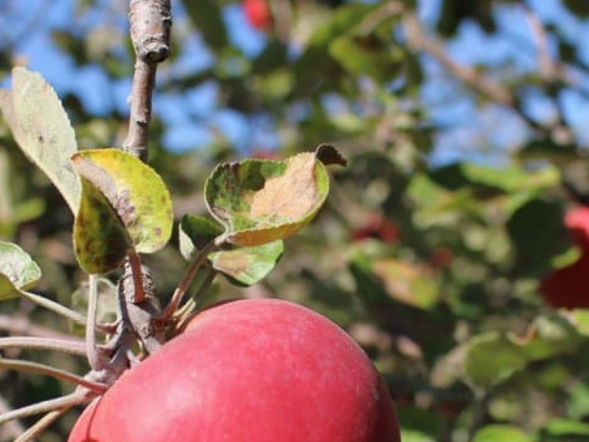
How far is the leaf with brown spots @ column 269, row 196 from where the picture was taken?

13.9 inches.

